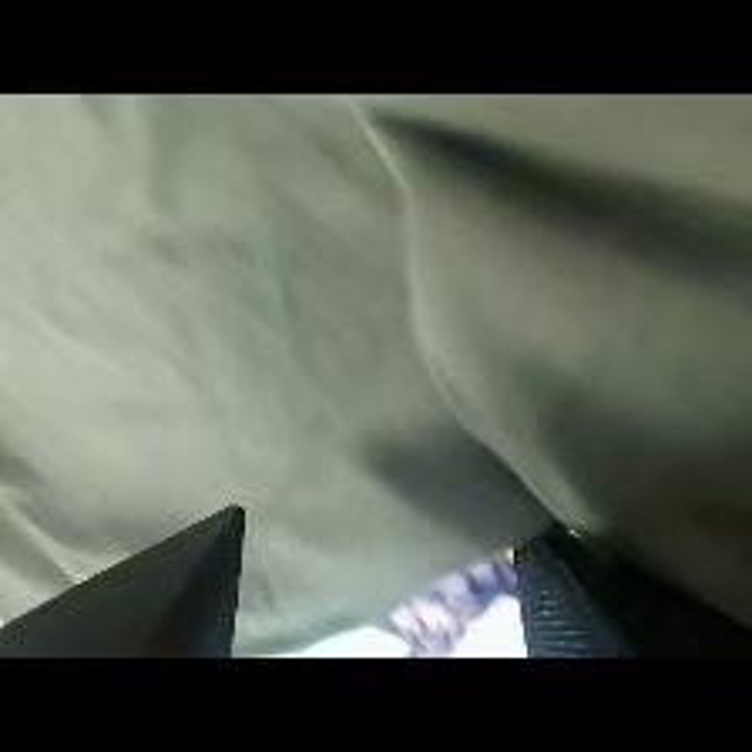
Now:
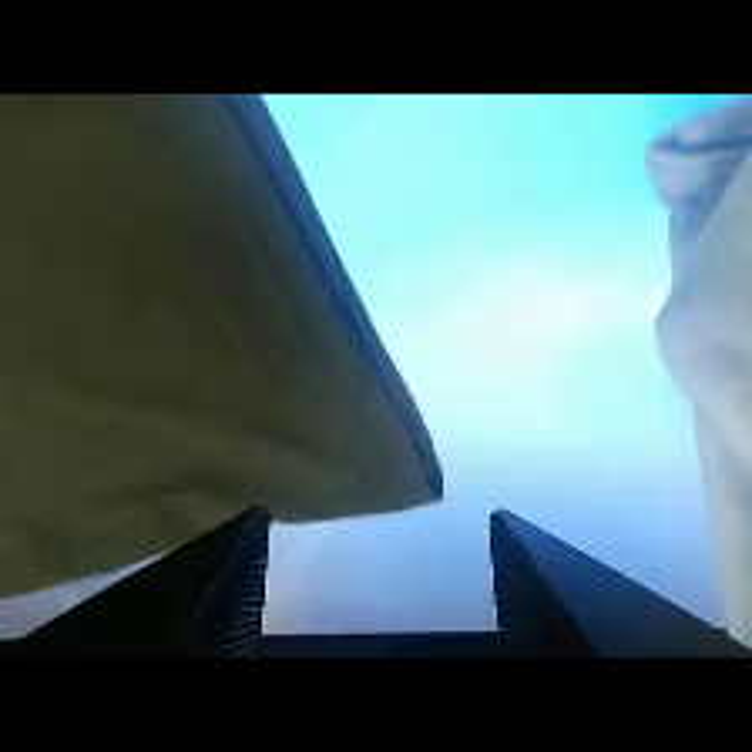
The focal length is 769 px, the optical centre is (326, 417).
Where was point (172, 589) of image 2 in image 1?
on the gripper
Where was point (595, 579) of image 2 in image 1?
on the gripper
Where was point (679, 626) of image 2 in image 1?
on the gripper
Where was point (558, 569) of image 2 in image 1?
on the gripper
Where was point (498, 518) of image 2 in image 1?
on the gripper
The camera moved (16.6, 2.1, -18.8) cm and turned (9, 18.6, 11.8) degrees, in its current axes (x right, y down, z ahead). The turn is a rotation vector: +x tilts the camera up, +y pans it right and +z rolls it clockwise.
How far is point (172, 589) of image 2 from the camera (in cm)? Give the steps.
Same point in image 1: it moves with the camera, so can't triangulate
Depth: about 11.9 cm
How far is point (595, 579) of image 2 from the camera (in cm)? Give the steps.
Same point in image 1: it moves with the camera, so can't triangulate
Depth: about 12.5 cm
